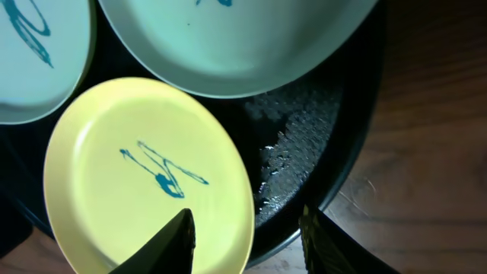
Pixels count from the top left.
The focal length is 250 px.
Estimate depth: the yellow plate at pixel (144, 160). Report lengths in centimeters.
Looking through the camera, the yellow plate at pixel (144, 160) is about 19.4 cm away.

Tell me which way, left or right, the TCP should go for the yellow plate at pixel (144, 160).
With the gripper as reference, the yellow plate at pixel (144, 160) sits to the left.

